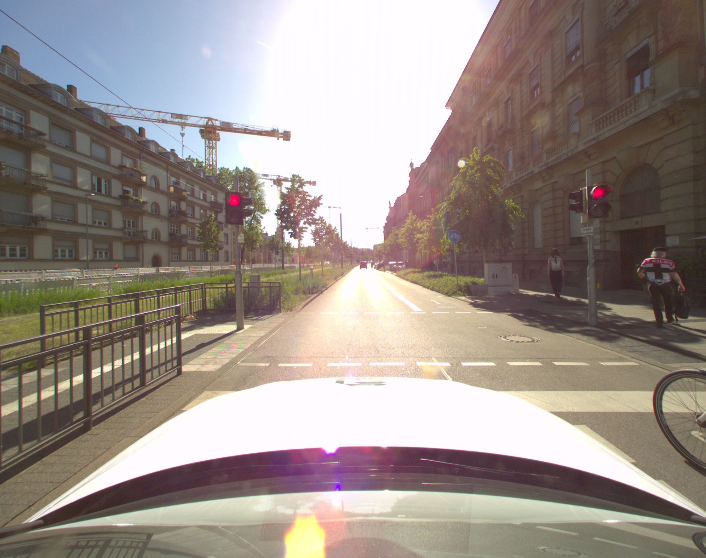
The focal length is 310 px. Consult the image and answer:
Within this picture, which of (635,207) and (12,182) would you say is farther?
(12,182)

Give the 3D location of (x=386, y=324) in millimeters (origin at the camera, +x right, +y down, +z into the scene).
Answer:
(842, 1110, 7729)

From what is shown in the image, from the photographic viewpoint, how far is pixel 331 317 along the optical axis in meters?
8.72

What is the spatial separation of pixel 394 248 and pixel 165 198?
34.9 m

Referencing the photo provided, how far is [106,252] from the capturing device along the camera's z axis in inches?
1199

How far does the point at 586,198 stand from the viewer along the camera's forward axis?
1387cm

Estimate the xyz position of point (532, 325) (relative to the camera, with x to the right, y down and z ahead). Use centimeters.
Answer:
(435, 111, 743)

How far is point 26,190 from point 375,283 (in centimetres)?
2715

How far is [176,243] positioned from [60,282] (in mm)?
27633

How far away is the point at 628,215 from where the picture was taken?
12108 mm

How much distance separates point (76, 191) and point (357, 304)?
30195mm

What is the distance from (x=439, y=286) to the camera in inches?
668

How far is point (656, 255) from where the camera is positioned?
6.66 metres

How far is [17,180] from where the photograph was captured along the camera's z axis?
883 inches

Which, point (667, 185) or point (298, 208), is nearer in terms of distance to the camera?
point (667, 185)

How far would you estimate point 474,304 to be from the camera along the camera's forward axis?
37.5 feet

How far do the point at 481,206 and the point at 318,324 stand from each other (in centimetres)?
1117

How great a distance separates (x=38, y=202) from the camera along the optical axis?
2376 cm

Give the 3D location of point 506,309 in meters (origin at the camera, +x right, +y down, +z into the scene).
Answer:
(4.95, 0.96, 9.88)

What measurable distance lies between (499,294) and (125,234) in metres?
36.7

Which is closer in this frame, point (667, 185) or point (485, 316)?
point (485, 316)

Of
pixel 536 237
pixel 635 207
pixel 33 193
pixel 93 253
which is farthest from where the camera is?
pixel 93 253

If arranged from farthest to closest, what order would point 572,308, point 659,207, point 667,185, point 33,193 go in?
point 33,193, point 659,207, point 667,185, point 572,308
